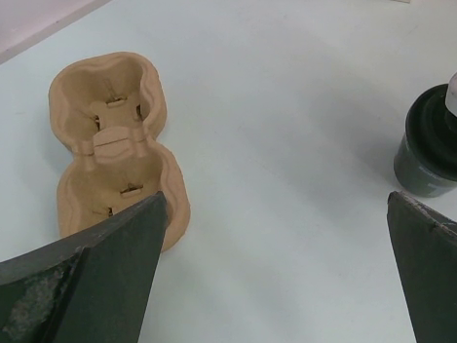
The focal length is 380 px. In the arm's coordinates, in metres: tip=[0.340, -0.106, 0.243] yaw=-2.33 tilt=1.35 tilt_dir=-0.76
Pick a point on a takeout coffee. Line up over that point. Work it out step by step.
Takeout coffee: at (422, 168)
Spot straight below the gripper: (279, 289)
Error right in the picture ≈ 0.120 m
Error up in the picture ≈ 0.084 m
Picture right, in the arm's axes = (cos(yaw), sin(yaw)) = (cos(-2.33), sin(-2.33)) = (-0.688, -0.725)
Picture up, in the arm's axes = (-sin(yaw), cos(yaw)) = (0.725, -0.688)
Move = error right × picture right + error up × picture up = 0.120 × (-0.688, -0.725) + 0.084 × (0.725, -0.688) = (-0.022, -0.145) m
Goal = tip + move = (0.340, -0.106) + (-0.022, -0.145) = (0.318, -0.251) m
Length of the move = √((-0.022)² + (-0.145)²) = 0.147 m
Lined up already (within 0.02 m)? 0.147 ≥ 0.02, so no
